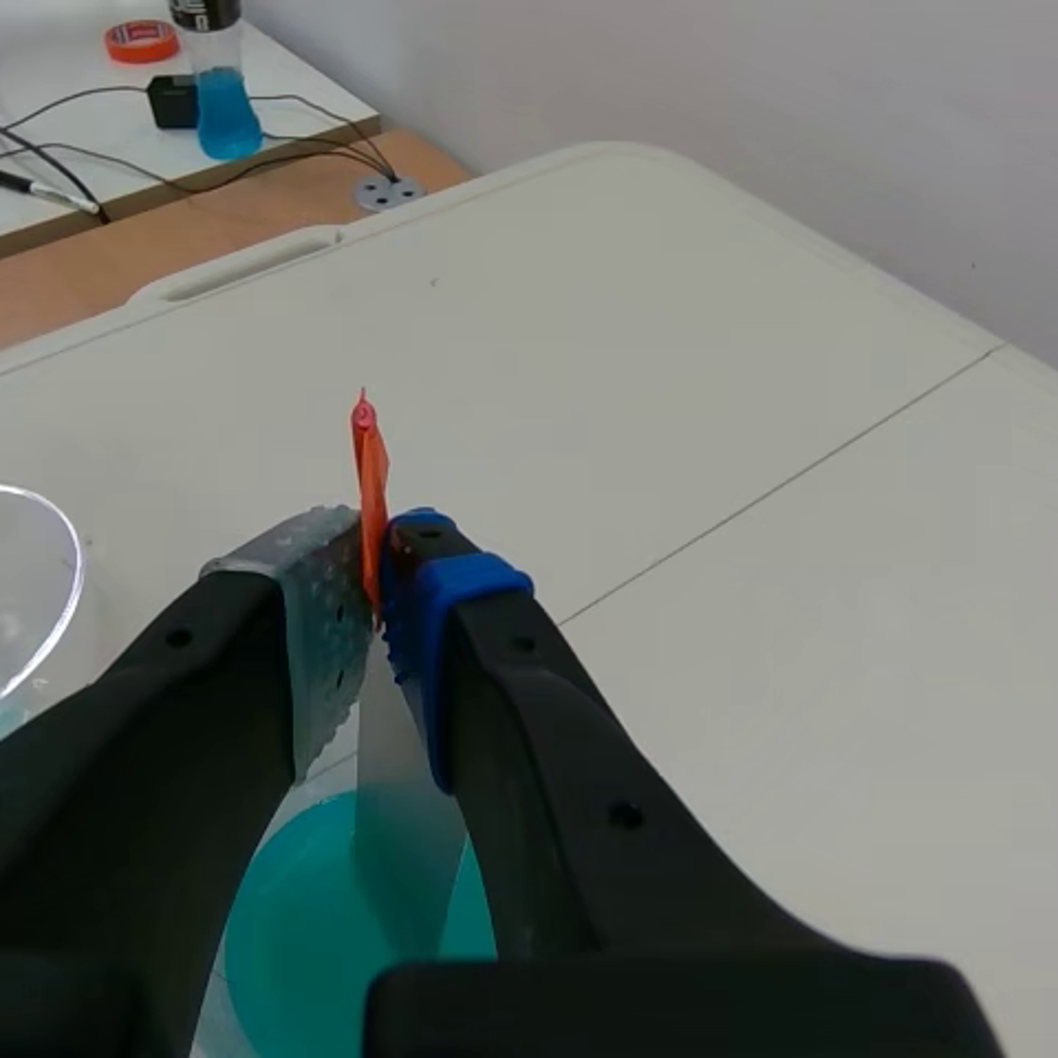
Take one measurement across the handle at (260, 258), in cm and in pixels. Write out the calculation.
Physical size ≈ 12.1 cm
Endpoints: (133, 303), (341, 230)
Size in the image = √((341 - 133)² + (303 - 230)²) = 220 px
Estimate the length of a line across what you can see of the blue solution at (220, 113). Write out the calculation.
Physical size ≈ 5.7 cm
Endpoints: (198, 114), (253, 112)
Size in the image = √((253 - 198)² + (114 - 112)²) = 55 px
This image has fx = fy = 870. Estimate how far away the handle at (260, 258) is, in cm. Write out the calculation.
Distance = focal length · physical size / size in the image = 870 · 12.1 / 220 = 47.9 cm
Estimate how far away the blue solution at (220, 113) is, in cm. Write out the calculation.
Distance = focal length · physical size / size in the image = 870 · 5.7 / 55 = 90.2 cm
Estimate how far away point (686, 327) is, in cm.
42.5
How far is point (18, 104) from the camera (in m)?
0.98
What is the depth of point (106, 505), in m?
0.35
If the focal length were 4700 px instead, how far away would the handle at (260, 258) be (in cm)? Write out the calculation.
Distance = focal length · physical size / size in the image = 4700 · 12.1 / 220 = 258.5 cm
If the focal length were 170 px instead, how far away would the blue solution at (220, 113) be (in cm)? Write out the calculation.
Distance = focal length · physical size / size in the image = 170 · 5.7 / 55 = 17.6 cm
